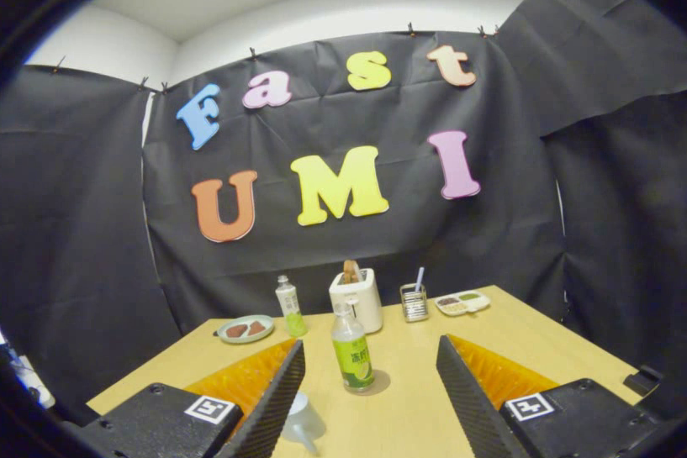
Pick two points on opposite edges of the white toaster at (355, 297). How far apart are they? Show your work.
Physical size ≈ 12.7 cm
Opposite edges: (331, 302), (378, 293)
Size in pixels = √((378 - 331)² + (302 - 293)²) = 48 px
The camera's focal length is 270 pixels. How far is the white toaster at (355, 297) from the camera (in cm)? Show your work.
Depth = focal length × physical size / size in pixels = 270 × 12.7 / 48 = 71.4 cm
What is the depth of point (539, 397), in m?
0.06
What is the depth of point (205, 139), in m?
0.98
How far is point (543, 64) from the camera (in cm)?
69.7
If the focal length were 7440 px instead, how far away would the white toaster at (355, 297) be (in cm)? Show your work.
Depth = focal length × physical size / size in pixels = 7440 × 12.7 / 48 = 1968.5 cm
